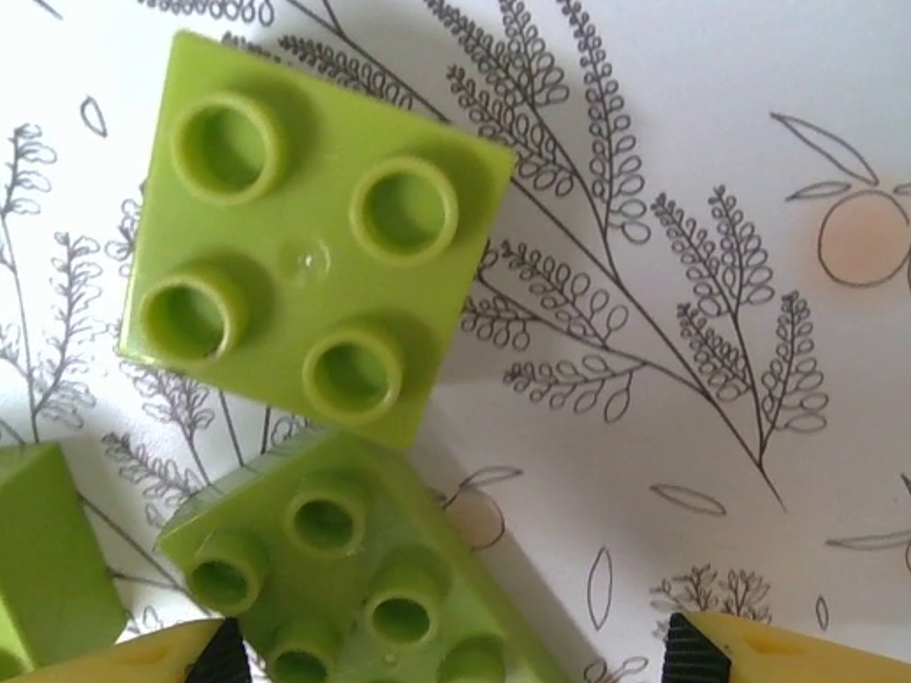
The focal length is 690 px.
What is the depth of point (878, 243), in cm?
8.1
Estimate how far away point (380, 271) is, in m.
0.065
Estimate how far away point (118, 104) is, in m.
0.078
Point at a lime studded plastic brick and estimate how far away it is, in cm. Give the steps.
Position in the image: (315, 227)
Endpoints: (147, 190), (462, 302)
Size in the image = √((462 − 147)² + (302 − 190)²) = 334 px
Actual size ≈ 3.1 cm
Depth = focal length × actual size / size in the image = 690 × 3.1 / 334 = 6.4 cm
